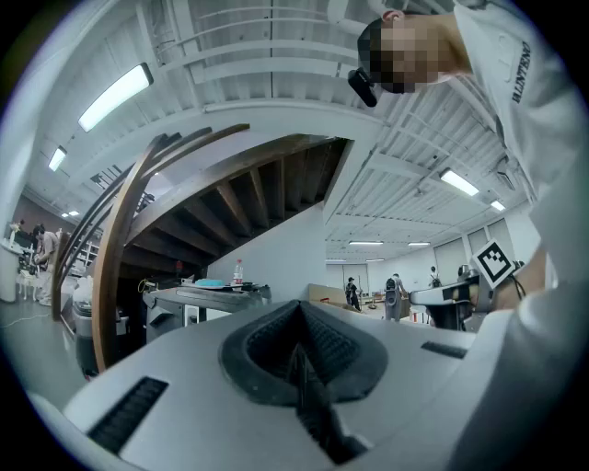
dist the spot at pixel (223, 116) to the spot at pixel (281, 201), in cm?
104.7 cm

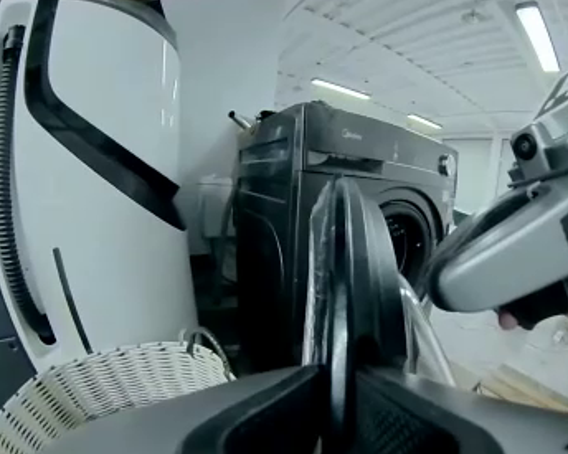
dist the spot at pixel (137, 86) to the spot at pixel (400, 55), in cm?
371.1 cm

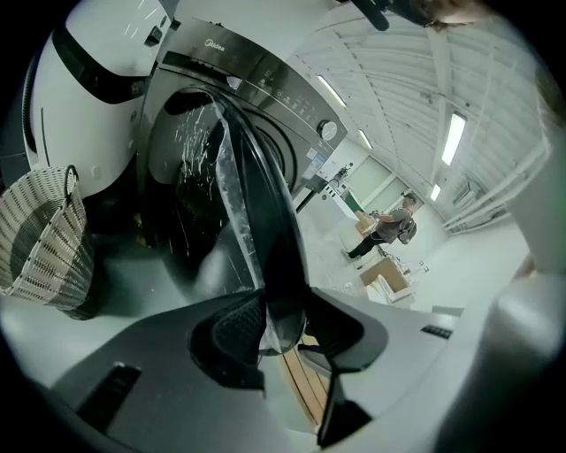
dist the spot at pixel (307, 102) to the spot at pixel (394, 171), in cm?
609.9 cm

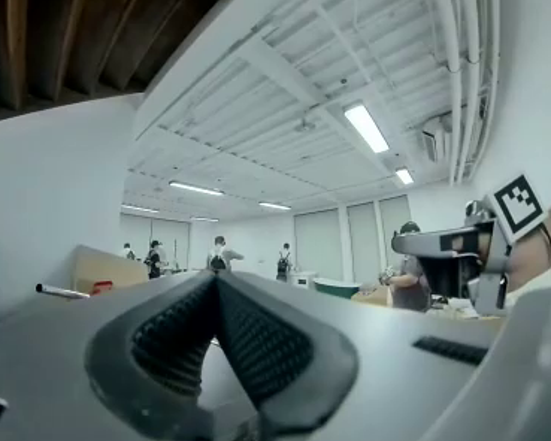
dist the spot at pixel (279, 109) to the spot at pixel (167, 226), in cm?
380.6 cm

